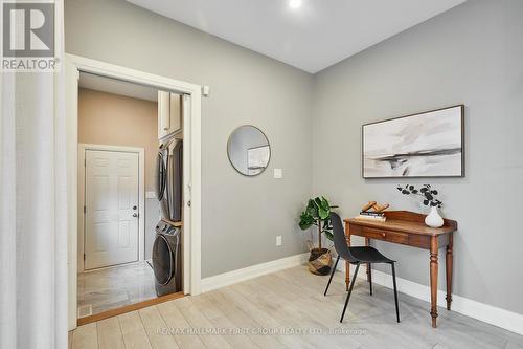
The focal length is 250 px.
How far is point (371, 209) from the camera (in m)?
2.689
